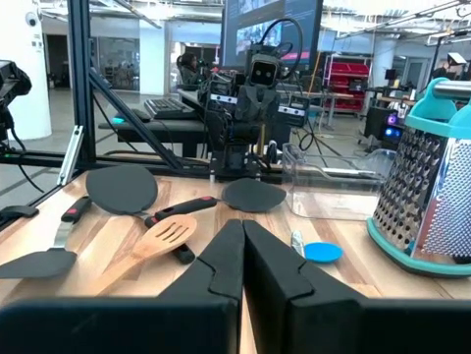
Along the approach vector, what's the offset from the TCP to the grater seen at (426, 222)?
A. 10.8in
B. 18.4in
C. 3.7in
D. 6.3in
A.
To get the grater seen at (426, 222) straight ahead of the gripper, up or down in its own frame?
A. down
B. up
A.
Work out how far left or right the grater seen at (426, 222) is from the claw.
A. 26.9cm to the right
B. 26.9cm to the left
A.
